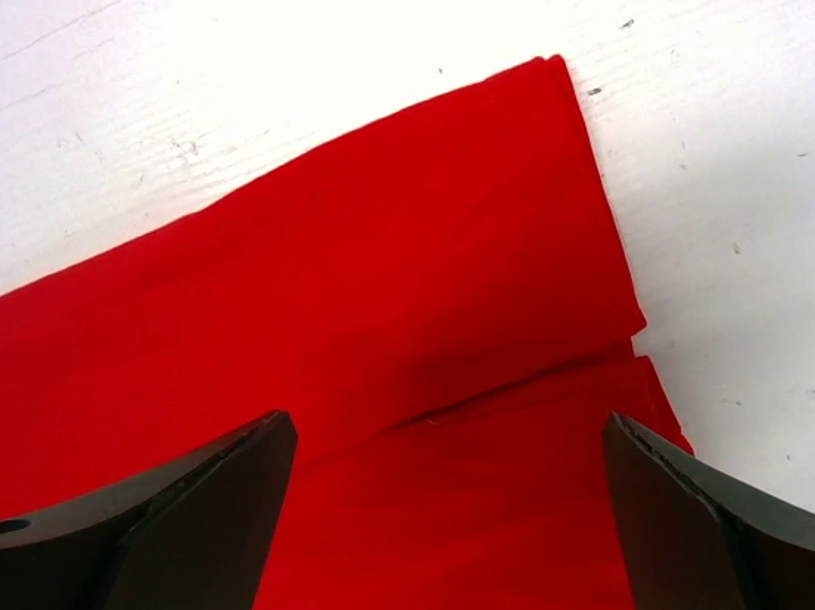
- Could you work out how far sideways the hand has to go to line up with the strip at pixel (369, 413)? (Unit: cm) Just the number. Count right as positive.
= -3.5
